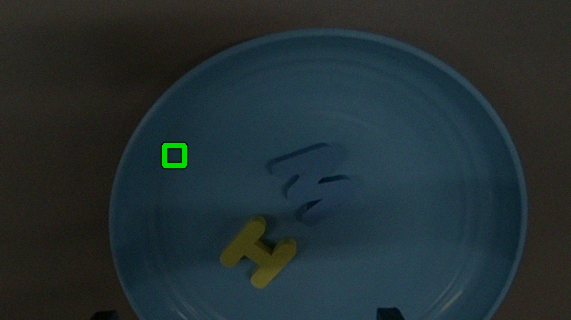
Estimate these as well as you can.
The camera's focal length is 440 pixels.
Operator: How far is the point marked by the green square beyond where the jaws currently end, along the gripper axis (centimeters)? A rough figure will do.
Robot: 5cm more.
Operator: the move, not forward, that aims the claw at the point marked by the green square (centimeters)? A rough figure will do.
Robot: 4cm to the left and 5cm up should do it.
